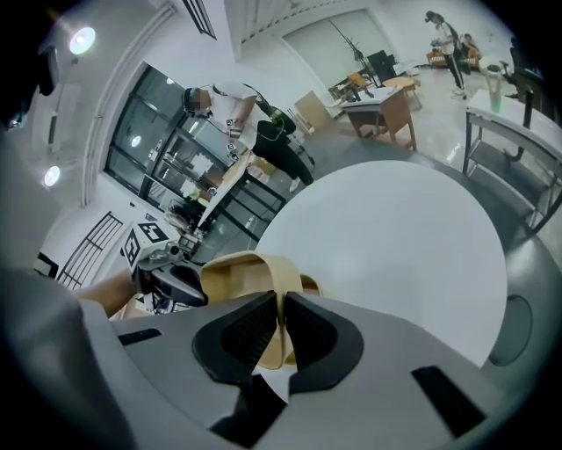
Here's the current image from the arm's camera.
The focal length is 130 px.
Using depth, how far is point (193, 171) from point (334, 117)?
3.95 m
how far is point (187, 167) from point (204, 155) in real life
0.59 m
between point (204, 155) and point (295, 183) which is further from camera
Point (204, 155)
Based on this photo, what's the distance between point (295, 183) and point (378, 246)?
1.64 m
